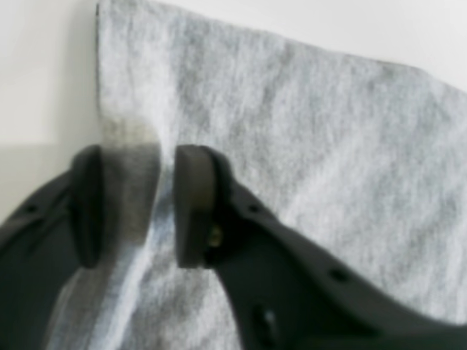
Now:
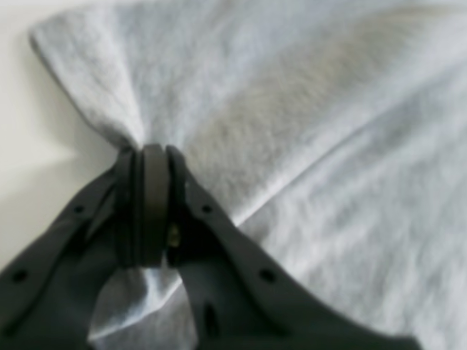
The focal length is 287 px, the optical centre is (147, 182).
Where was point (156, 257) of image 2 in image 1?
on the gripper
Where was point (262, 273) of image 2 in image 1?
on the gripper
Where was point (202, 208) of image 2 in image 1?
on the gripper
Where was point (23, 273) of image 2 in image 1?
on the gripper
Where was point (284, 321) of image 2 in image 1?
on the gripper
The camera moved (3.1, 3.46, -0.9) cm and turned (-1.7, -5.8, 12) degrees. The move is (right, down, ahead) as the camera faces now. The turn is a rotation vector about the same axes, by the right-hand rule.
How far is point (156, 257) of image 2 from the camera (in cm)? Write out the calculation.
Same point in image 1: it moves with the camera, so can't triangulate
Estimated depth ≈ 9.7 cm
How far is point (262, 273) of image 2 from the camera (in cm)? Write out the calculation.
Same point in image 1: it moves with the camera, so can't triangulate
Estimated depth ≈ 6.4 cm
